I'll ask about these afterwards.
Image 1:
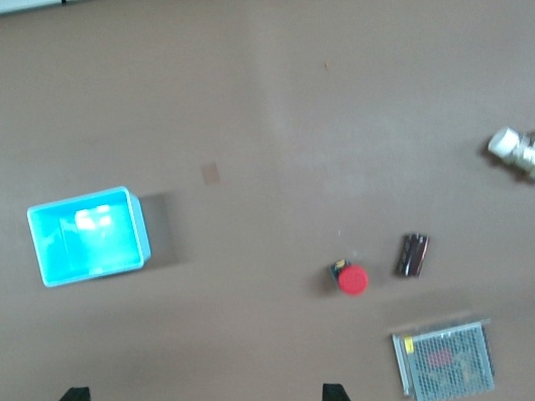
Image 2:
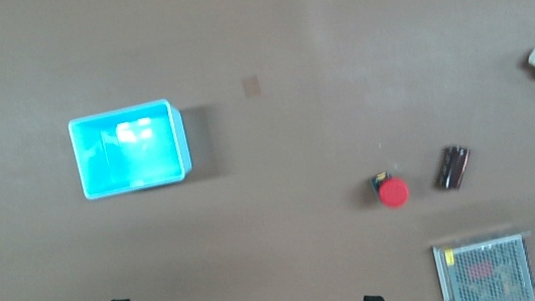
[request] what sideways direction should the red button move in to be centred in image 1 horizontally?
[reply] Left.
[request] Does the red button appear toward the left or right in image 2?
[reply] Right.
